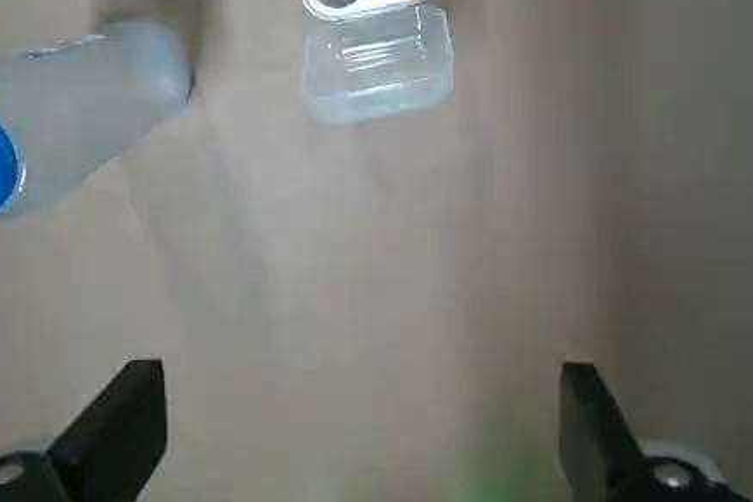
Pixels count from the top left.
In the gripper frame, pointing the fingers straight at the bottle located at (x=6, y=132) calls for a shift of 19cm to the left and 4cm up.
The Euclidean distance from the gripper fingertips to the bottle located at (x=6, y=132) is 26cm.
